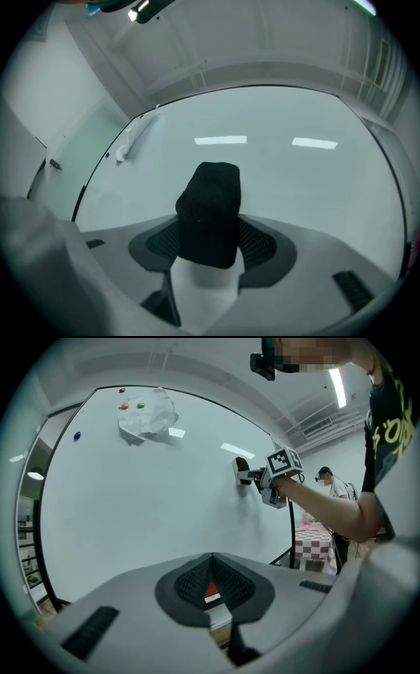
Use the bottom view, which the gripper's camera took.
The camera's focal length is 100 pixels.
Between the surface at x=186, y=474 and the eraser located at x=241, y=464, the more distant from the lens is the eraser located at x=241, y=464.
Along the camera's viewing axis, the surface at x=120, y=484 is 0.187m out.
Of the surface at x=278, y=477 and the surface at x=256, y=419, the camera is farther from the surface at x=256, y=419.
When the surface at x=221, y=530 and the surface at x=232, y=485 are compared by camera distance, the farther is the surface at x=232, y=485.
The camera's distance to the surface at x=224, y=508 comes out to 0.320m.
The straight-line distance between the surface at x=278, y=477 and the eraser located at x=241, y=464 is 0.158m.
